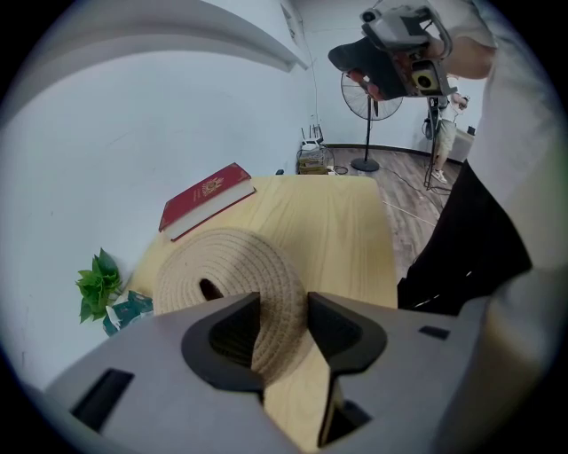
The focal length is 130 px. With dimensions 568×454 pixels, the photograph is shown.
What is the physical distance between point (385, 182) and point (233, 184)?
70.20 inches

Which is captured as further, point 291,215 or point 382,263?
point 291,215

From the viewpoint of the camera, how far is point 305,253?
21.8cm

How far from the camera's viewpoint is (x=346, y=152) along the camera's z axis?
6.495 ft

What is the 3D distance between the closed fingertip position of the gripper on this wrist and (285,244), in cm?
13.0

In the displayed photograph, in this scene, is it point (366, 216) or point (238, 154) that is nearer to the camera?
point (366, 216)

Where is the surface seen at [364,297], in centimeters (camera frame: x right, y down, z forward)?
(11.0, 9.7, 15.5)

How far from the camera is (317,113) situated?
5.881 ft

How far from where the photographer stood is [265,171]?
95.6 cm

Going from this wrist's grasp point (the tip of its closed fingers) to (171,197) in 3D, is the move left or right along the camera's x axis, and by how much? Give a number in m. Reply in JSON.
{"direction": "left", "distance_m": 0.407}

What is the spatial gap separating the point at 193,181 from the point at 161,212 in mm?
173

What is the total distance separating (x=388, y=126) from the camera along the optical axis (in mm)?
1595

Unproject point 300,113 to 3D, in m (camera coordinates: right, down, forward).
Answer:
(0.218, -1.530, 1.470)

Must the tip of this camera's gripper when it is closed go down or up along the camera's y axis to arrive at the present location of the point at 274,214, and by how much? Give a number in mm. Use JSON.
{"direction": "up", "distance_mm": 82}

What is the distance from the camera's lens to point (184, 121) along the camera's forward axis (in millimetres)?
359

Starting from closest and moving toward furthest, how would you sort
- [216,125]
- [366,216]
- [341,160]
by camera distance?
1. [366,216]
2. [216,125]
3. [341,160]

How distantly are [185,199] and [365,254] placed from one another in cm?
47.2

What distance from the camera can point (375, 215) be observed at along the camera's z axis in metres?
0.235

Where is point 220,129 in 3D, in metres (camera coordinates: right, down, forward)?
(-0.306, -0.473, 0.525)

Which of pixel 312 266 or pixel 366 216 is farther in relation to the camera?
pixel 366 216

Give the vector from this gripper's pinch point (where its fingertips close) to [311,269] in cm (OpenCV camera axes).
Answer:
(3.5, 1.2, 8.9)

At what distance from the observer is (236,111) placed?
58.1 cm

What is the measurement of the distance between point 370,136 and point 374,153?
12.95 inches

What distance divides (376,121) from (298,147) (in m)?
1.564

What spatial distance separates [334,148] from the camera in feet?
7.080

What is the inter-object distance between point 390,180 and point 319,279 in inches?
73.46

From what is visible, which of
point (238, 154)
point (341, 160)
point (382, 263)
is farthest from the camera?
point (341, 160)
